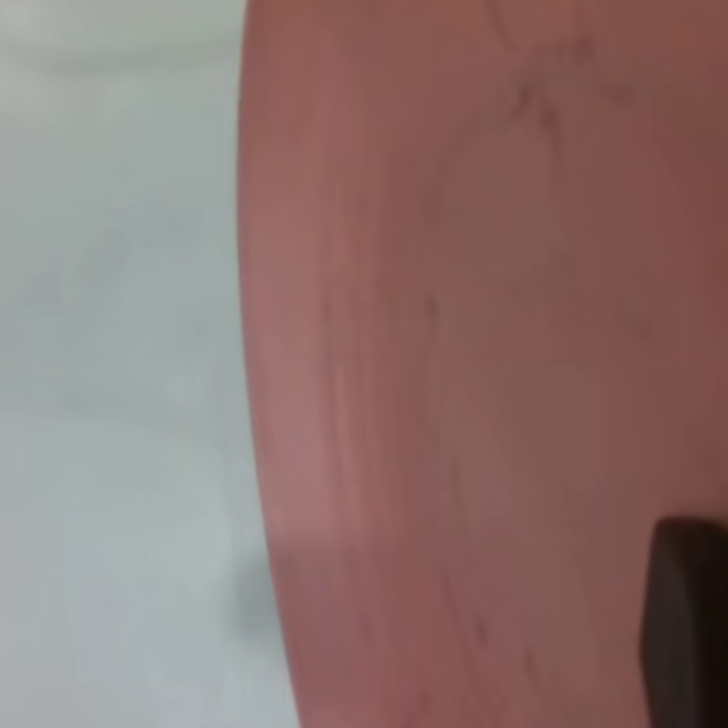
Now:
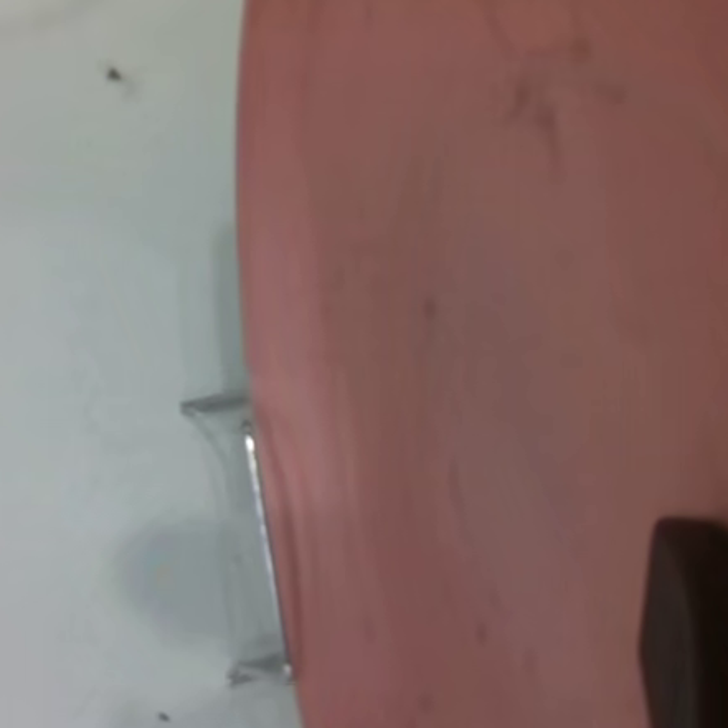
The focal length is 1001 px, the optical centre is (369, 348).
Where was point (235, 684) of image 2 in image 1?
out of view
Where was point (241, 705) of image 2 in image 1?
out of view
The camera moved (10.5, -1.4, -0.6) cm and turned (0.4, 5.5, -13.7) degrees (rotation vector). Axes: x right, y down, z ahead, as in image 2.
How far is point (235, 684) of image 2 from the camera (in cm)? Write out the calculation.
In image 1: out of view, so can't triangulate
Estimated depth: about 32.8 cm
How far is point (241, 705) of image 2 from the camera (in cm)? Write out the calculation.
In image 1: out of view, so can't triangulate
Estimated depth: about 32.7 cm
